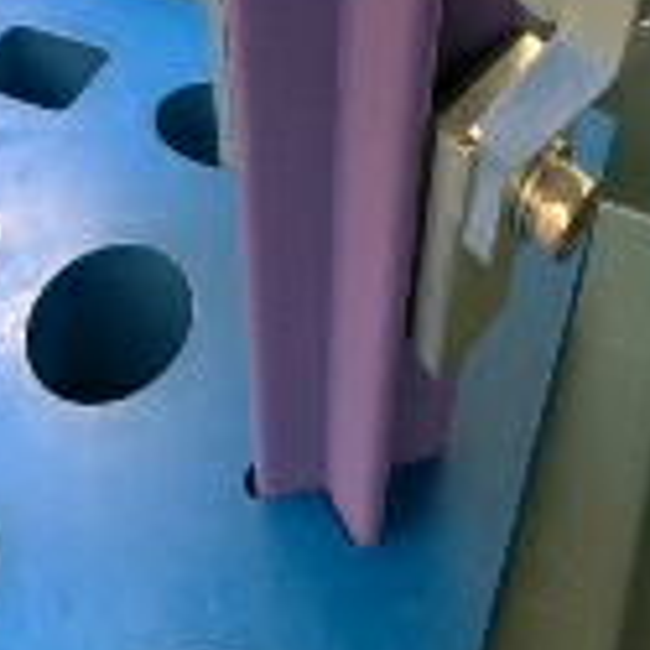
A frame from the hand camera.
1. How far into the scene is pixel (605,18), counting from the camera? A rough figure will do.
It's 0.09 m away.
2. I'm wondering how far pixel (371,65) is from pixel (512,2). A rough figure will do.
0.02 m
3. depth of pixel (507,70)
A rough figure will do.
0.12 m from the camera.
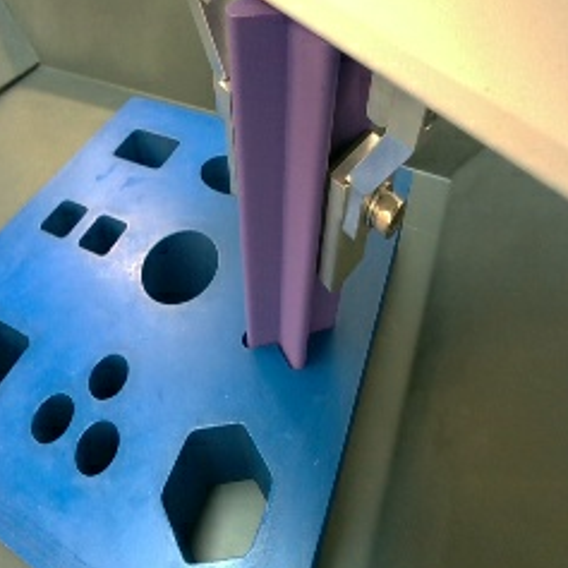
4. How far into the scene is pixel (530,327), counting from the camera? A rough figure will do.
It's 0.17 m away.
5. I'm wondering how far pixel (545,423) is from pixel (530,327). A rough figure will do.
0.04 m
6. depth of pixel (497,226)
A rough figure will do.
0.23 m from the camera.
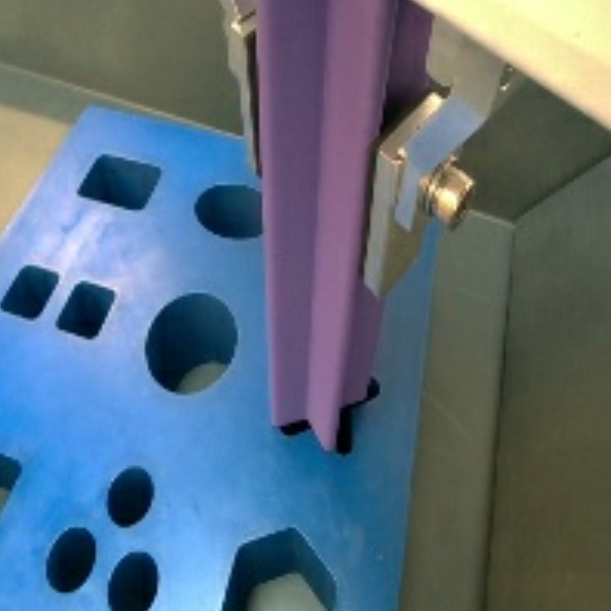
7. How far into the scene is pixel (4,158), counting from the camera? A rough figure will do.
It's 0.36 m away.
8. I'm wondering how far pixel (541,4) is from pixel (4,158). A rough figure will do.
0.40 m
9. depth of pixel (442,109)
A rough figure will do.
0.10 m from the camera.
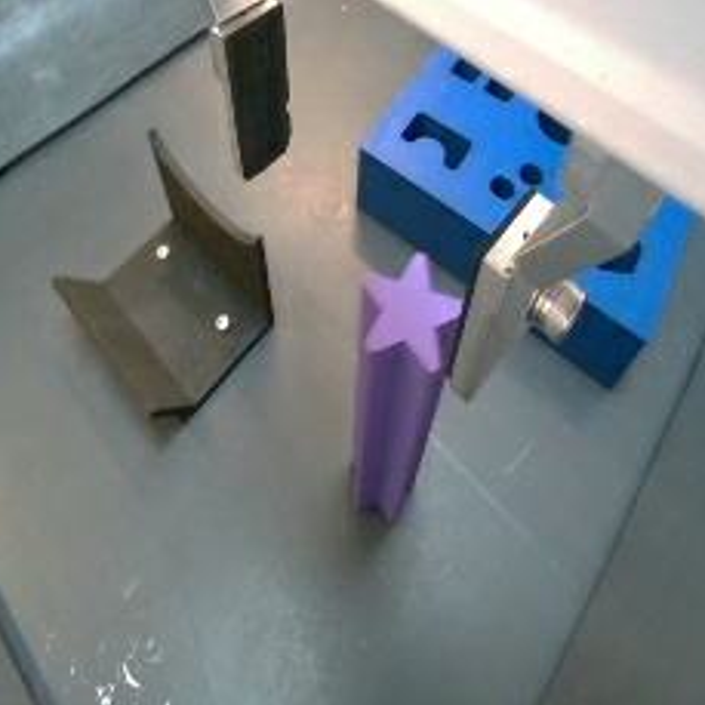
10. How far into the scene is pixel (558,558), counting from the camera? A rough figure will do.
It's 0.31 m away.
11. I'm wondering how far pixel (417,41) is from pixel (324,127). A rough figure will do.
0.15 m
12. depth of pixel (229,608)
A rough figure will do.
0.29 m from the camera.
